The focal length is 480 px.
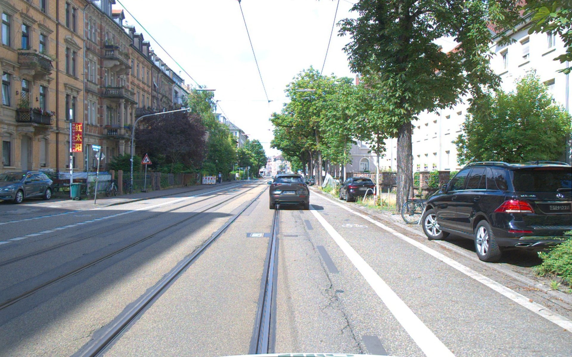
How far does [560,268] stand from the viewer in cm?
714

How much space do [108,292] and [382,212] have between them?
43.1 ft

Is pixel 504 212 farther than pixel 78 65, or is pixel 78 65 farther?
pixel 78 65

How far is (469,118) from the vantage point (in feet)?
82.7

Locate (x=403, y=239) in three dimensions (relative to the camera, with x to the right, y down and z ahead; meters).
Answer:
(2.74, 1.47, 11.69)

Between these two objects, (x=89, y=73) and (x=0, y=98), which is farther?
(x=89, y=73)

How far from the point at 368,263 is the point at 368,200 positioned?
16.6m

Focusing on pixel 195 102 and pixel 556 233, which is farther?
pixel 195 102

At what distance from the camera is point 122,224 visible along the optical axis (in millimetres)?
14623

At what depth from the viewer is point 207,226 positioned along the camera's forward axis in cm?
1381

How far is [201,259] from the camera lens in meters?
8.46

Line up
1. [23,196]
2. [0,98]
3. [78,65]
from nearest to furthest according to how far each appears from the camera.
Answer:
[23,196] < [0,98] < [78,65]

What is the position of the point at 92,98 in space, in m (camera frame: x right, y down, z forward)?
(-18.07, -6.76, 43.89)

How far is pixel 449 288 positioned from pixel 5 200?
22.3m

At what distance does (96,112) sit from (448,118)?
106 ft

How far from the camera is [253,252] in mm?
9258

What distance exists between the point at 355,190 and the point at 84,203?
578 inches

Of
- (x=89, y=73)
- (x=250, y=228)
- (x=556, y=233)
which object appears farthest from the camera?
(x=89, y=73)

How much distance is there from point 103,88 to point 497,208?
4429 centimetres

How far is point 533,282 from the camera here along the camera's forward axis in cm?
707

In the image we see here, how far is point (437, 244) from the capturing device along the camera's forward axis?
1092 centimetres

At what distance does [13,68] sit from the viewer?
3092 cm

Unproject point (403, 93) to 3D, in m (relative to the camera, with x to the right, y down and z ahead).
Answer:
(4.01, -2.80, 17.15)
